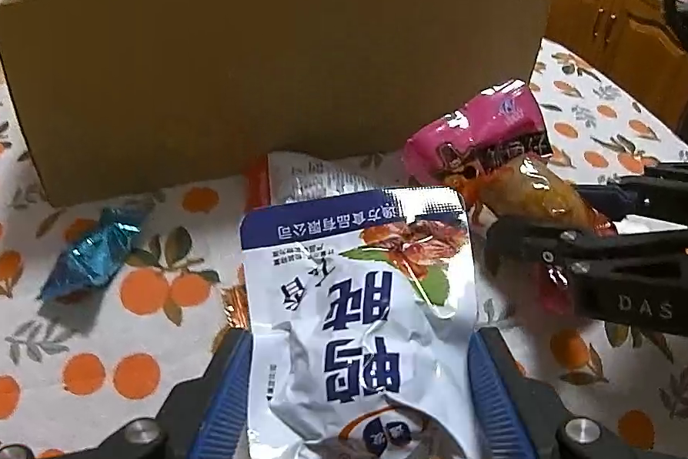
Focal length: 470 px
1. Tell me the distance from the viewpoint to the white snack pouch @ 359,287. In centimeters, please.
about 12.0 centimeters
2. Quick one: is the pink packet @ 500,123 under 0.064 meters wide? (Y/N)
Y
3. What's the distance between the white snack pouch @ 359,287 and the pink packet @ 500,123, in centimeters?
about 14.1 centimeters
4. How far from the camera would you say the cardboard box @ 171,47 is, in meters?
about 0.191 meters
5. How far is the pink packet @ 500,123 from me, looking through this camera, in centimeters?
about 22.6 centimeters
